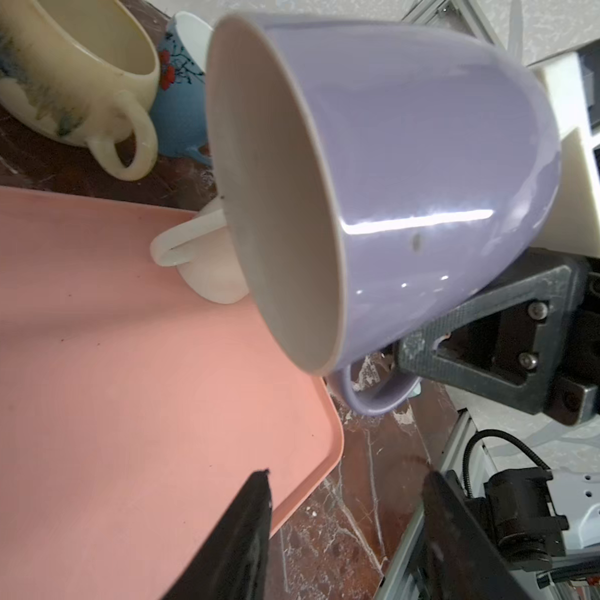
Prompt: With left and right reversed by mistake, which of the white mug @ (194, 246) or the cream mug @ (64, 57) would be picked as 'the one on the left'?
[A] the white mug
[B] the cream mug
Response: [A] the white mug

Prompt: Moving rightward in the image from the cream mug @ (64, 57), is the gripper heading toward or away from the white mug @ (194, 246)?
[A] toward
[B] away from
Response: [A] toward

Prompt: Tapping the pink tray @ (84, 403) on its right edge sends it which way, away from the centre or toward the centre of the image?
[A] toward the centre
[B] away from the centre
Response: [B] away from the centre

